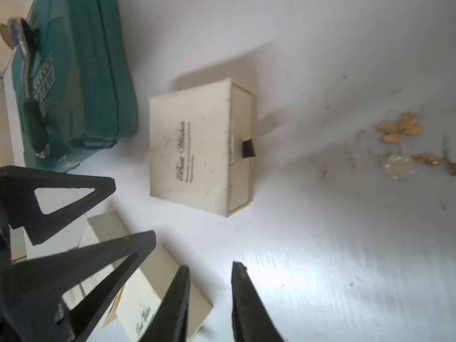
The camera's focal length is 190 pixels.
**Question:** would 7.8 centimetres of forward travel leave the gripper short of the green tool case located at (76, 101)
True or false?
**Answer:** True.

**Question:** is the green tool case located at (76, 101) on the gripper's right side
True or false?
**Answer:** False.

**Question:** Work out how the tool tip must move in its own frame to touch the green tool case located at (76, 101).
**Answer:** Left: 12.5 centimetres, up: 6.0 centimetres and forward: 12.9 centimetres.

